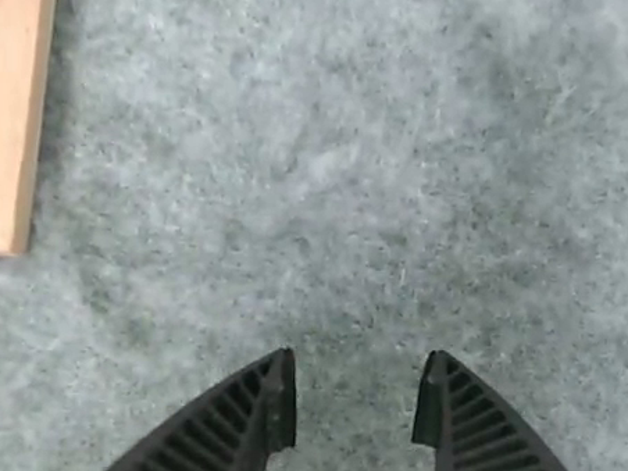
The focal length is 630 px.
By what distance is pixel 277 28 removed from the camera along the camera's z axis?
0.145 metres

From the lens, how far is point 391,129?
0.475ft

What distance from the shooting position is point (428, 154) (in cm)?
14.5

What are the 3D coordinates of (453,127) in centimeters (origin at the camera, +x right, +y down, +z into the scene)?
(3.2, -2.5, 14.7)

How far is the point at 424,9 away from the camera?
15.1 cm

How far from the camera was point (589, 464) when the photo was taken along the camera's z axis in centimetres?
13.9

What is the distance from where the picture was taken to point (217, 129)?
139mm

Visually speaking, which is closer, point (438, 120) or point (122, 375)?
point (122, 375)

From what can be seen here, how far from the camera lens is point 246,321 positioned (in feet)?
0.435

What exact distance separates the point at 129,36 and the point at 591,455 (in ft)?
0.453

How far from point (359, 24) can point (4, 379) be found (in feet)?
0.352

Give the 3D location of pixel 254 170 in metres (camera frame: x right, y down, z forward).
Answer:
(-0.013, -0.014, 0.139)

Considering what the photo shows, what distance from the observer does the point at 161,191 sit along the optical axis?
0.135 m

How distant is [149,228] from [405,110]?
6.3 cm

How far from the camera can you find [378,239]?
0.461ft

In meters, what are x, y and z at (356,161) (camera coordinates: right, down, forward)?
(0.010, -0.017, 0.142)

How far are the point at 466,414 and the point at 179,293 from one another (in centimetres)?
6.2

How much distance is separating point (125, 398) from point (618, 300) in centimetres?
11.3
